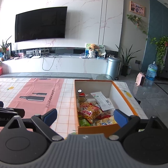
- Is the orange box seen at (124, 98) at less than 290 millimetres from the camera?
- no
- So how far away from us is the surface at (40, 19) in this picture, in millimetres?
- 1501 millimetres
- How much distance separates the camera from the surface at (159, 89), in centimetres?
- 163.9 centimetres
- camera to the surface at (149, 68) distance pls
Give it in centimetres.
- 200.0 centimetres
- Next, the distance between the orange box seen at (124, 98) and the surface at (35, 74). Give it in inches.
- 72.2 inches
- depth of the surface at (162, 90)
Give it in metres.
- 1.647 metres
